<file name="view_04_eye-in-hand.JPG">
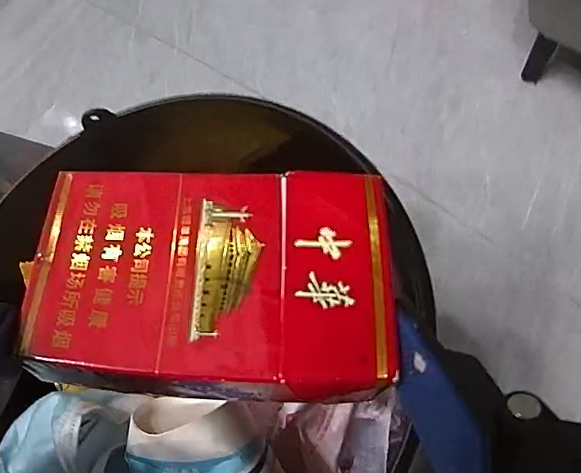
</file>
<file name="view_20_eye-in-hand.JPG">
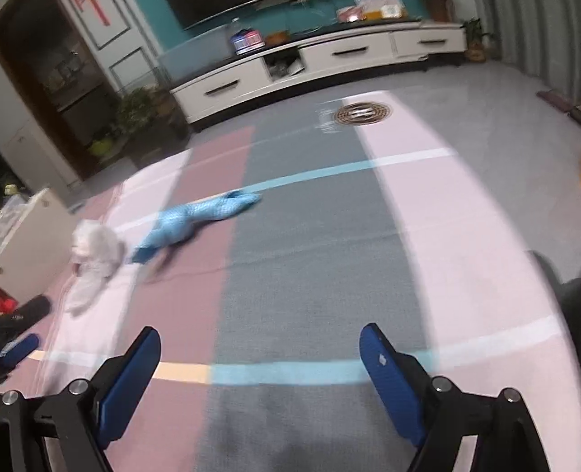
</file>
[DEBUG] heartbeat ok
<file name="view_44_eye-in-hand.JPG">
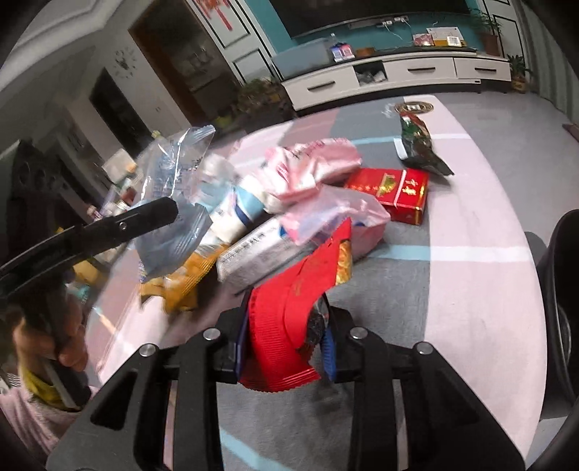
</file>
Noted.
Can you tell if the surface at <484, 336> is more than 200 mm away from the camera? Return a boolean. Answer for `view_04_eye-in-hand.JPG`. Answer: True
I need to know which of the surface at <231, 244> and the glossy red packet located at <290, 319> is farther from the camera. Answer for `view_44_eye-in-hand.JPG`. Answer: The surface at <231, 244>.
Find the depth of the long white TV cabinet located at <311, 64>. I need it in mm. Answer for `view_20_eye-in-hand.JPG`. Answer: ~1502 mm.
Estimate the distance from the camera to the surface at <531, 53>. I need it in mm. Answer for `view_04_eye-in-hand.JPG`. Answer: ~593 mm.
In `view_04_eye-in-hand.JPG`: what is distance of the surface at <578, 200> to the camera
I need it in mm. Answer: ~546 mm.
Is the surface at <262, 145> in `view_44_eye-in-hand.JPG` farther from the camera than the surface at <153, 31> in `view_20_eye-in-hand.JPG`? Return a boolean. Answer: False
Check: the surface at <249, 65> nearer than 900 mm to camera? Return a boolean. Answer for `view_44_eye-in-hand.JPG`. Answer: False
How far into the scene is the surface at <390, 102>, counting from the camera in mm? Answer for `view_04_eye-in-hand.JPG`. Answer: ~690 mm.
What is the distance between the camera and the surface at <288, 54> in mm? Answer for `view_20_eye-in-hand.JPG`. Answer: ~1489 mm.
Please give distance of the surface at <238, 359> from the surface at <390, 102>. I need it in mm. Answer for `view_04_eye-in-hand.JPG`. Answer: ~646 mm.
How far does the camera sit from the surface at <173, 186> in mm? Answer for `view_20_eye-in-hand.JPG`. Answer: ~395 mm.
